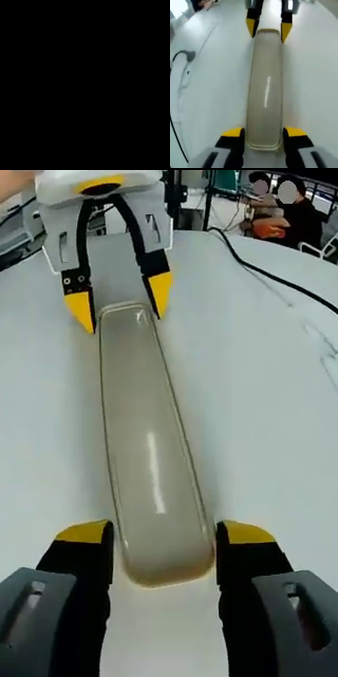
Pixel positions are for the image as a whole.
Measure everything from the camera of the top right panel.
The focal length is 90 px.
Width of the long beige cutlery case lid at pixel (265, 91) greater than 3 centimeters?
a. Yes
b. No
a. Yes
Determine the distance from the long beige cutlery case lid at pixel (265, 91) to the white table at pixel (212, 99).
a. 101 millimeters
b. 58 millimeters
a. 101 millimeters
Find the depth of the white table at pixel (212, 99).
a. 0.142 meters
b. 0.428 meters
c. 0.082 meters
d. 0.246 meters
a. 0.142 meters
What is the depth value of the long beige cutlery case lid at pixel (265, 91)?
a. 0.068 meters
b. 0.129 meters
b. 0.129 meters
